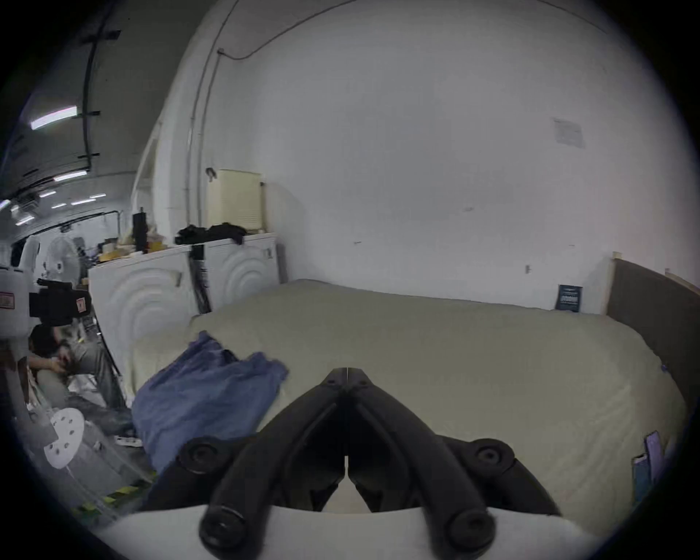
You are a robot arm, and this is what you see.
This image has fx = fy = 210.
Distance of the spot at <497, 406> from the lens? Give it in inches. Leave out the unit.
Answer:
12.4
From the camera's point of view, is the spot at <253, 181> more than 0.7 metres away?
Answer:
Yes.
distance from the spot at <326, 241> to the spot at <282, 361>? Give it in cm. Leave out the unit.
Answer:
95.2
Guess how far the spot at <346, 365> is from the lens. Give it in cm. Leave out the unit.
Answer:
51.7
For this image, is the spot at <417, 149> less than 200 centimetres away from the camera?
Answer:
Yes.
